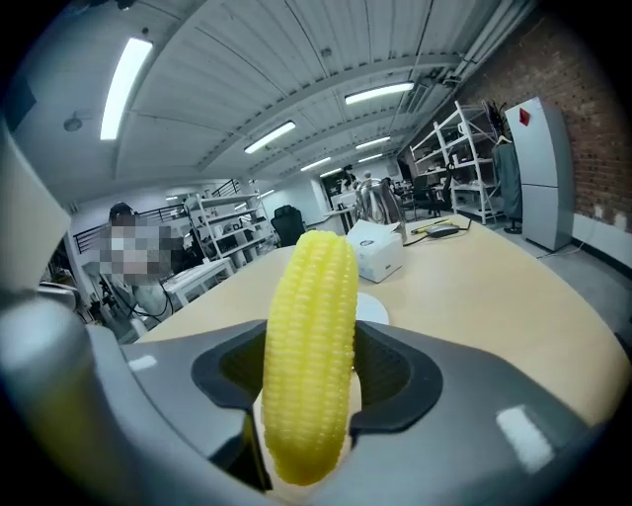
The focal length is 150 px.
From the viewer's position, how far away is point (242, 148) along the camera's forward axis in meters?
2.903

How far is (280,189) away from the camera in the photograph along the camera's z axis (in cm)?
527.7

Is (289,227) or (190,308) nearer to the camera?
(190,308)

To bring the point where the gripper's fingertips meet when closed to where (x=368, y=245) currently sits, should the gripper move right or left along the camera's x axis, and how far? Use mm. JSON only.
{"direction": "right", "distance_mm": 102}

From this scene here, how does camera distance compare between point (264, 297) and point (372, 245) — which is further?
point (264, 297)

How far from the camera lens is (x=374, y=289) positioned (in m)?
0.267

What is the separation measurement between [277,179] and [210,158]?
9.035 ft

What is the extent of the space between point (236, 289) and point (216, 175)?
4222 mm

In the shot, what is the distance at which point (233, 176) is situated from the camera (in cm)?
380.9

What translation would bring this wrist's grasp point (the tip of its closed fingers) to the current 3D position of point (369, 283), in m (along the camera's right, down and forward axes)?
(0.112, 0.020, 0.183)

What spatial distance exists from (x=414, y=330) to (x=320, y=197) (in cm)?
553.0

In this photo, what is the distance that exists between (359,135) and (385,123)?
908mm

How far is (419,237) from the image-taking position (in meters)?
0.406

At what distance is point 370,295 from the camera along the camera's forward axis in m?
0.256

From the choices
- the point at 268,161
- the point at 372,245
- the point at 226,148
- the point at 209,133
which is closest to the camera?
the point at 372,245

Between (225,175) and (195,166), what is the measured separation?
0.951 meters

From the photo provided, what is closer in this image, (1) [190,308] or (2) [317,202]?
(1) [190,308]

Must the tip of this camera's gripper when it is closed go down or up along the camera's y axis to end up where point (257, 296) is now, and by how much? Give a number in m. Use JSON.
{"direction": "down", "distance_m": 0.086}

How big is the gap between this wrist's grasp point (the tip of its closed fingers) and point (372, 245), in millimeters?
204

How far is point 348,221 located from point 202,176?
11.865ft

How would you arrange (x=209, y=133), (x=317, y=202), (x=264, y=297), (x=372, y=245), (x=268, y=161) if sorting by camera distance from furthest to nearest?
(x=317, y=202), (x=268, y=161), (x=209, y=133), (x=264, y=297), (x=372, y=245)

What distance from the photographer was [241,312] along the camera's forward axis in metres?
0.330

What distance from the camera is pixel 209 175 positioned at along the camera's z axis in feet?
10.161

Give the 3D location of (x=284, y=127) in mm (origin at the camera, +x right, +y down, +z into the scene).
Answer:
(-590, -2117, 2206)

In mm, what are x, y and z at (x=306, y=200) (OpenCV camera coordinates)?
(-418, -1709, 5263)

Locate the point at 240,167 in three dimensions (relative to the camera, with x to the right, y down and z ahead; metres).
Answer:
(-2.349, -2.411, 3.908)

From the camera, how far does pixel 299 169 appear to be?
4991mm
